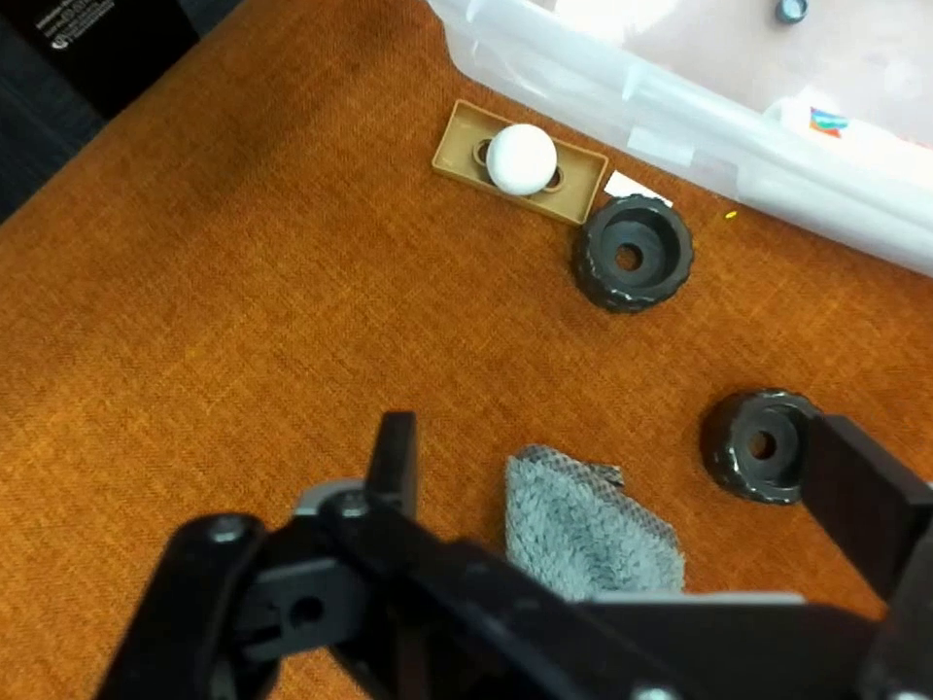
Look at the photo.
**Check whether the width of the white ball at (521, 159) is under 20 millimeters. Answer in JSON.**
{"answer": false}

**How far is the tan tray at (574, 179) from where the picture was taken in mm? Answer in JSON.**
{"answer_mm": 385}

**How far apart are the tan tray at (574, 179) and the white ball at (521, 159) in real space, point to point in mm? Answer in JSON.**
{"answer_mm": 42}

